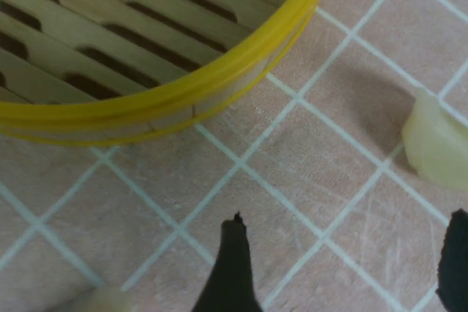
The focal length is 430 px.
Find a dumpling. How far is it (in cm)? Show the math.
Location: (435, 145)
Edge pixels: (436, 98), (436, 184)
Size in pixels = 184 − 98 = 86 px
Real size ≈ 4.5 cm
Depth = focal length × real size ÷ size in pixels = 430 × 4.5 ÷ 86 = 22.5 cm
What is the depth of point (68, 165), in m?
0.227
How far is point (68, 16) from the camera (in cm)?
21.7
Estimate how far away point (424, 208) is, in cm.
21.2
